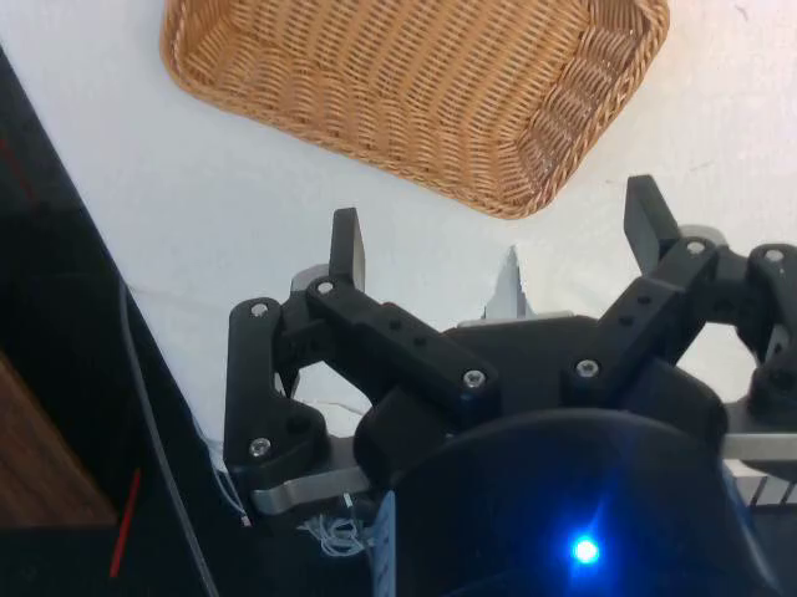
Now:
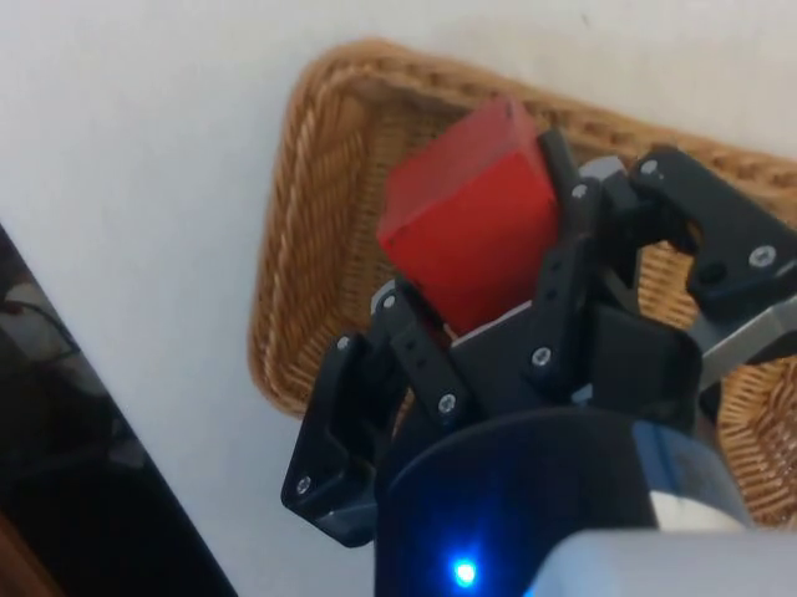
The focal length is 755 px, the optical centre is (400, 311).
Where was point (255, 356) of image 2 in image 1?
[167, 38]
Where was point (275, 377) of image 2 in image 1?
[181, 60]
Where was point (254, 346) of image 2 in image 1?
[167, 29]
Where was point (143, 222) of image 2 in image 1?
out of view
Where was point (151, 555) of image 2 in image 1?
out of view
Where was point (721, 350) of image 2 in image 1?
moved
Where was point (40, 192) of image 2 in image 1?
out of view
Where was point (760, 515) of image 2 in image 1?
[511, 202]
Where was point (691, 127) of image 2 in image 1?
out of view
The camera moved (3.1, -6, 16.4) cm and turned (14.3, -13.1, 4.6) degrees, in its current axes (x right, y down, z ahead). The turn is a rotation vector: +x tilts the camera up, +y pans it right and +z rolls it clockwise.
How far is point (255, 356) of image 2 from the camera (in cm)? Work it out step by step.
Match in image 1: (167, 38)
Lens distortion: small
Corrected for the turn = (167, 38) rotated by (-14.3, 13.1, -4.6) degrees = (342, 256)
Parallax in y = 256 − 356 = -100 px
Pixels from centre = 256 − 311 = -55 px
Depth = (focal length × move down − pixels from centre × move ahead) ÷ parallax = (755 × (-6) − (-55) × 16.4) ÷ (-100) = (-4530 − (-902)) ÷ (-100) = -3628 ÷ (-100) = 36.3 cm
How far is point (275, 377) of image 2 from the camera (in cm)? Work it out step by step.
Match in image 1: (181, 60)
Lens distortion: small
Corrected for the turn = (181, 60) rotated by (-14.3, 13.1, -4.6) degrees = (355, 273)
Parallax in y = 273 − 377 = -104 px
Pixels from centre = 273 − 311 = -38 px
Depth = (focal length × move down − pixels from centre × move ahead) ÷ parallax = (755 × (-6) − (-38) × 16.4) ÷ (-104) = (-4530 − (-623.2)) ÷ (-104) = -3906.8 ÷ (-104) = 37.6 cm
